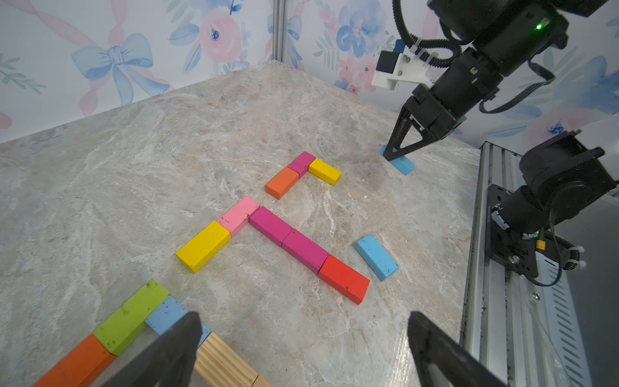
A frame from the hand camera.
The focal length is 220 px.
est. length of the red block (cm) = 6.1
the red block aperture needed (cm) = 3.2
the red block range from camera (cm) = 27.2
